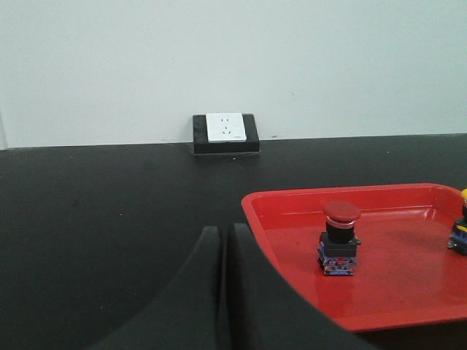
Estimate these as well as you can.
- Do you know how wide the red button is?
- 38 mm
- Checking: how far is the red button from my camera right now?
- 385 mm
